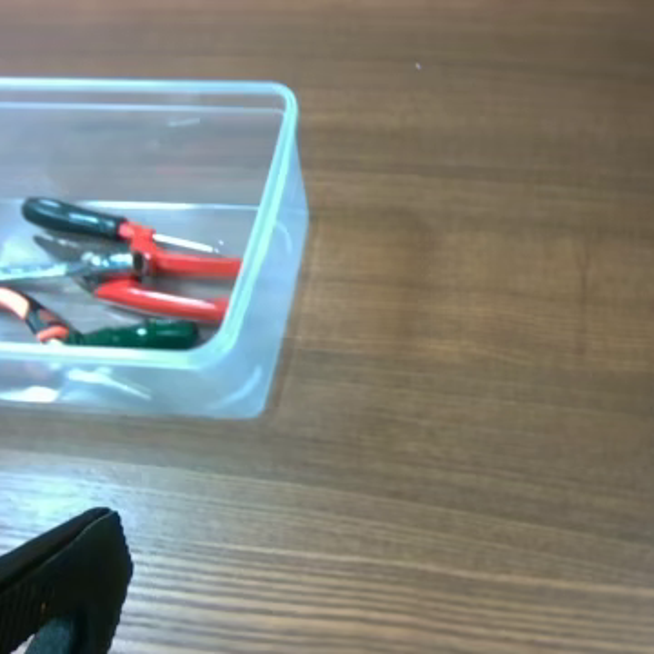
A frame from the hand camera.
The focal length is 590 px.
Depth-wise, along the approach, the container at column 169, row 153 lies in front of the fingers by 33 centimetres.
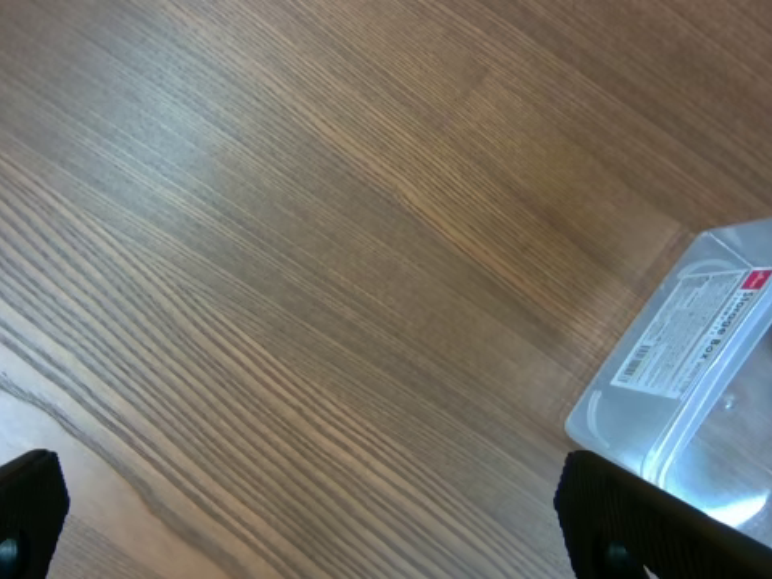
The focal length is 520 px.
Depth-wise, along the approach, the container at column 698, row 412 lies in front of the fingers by 10 centimetres.
